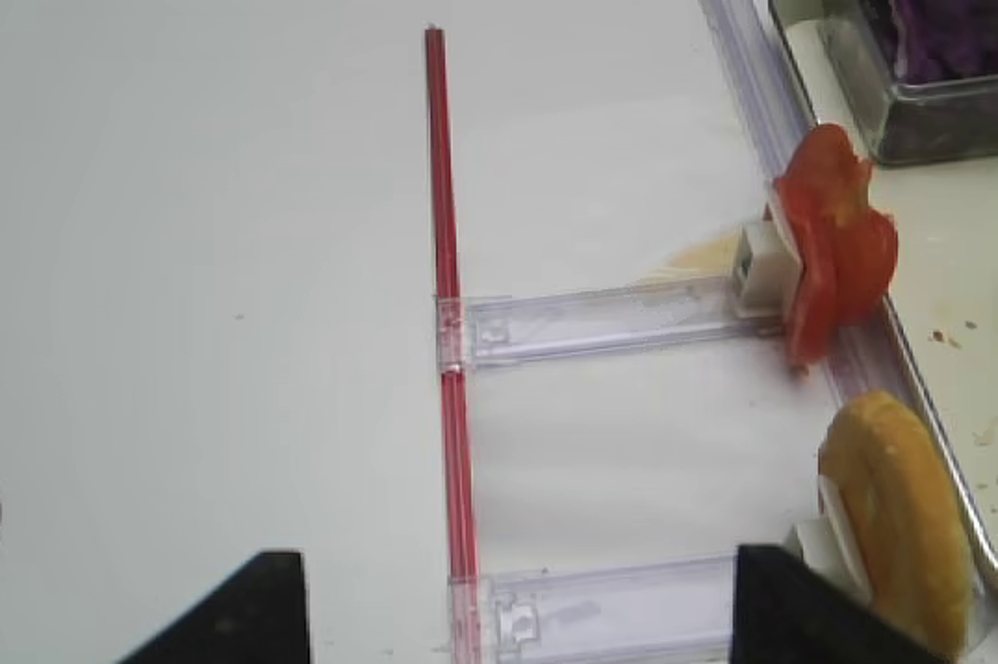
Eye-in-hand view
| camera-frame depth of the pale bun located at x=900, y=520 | 0.262 m |
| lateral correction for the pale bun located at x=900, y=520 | Right |
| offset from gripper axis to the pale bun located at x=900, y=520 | Right by 0.111 m; down by 0.057 m |
